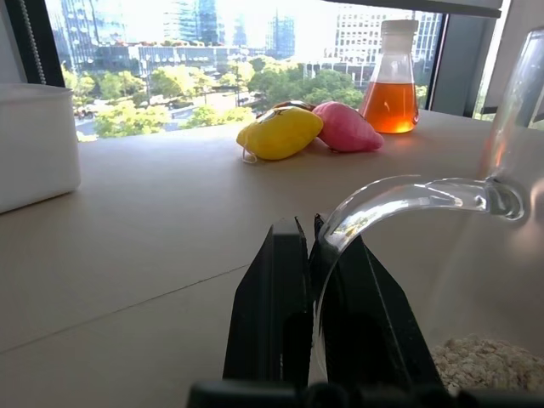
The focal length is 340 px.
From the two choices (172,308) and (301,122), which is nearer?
(172,308)

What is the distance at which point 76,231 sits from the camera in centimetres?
28.3

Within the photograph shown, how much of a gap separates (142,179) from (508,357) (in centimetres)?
36.8

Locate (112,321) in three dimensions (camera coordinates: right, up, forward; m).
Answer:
(-0.090, -0.064, 0.187)

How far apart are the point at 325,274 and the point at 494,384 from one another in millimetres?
108

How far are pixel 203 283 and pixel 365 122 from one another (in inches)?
13.95

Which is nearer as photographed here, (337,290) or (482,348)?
(337,290)

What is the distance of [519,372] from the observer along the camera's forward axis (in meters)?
0.135

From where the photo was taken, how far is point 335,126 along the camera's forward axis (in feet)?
1.515

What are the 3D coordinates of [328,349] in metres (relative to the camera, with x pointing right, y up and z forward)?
(0.012, -0.031, 0.073)

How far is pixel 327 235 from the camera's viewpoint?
0.080 m

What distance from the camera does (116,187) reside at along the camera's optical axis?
37.0cm

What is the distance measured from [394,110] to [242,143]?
275 mm

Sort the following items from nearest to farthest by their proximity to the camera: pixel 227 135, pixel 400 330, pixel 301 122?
pixel 400 330 < pixel 301 122 < pixel 227 135

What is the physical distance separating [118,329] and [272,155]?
304 mm

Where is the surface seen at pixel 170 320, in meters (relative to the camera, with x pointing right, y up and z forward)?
(-0.058, -0.064, 0.190)

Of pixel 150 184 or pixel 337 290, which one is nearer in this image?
pixel 337 290

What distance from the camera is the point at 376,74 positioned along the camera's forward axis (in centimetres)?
55.6

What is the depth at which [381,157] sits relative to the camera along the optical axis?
46.8 cm

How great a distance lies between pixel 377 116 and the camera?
57.6 cm

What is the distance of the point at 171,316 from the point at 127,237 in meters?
0.108

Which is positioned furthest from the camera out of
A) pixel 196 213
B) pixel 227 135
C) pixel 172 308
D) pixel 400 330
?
pixel 227 135

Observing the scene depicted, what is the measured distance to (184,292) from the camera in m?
0.212
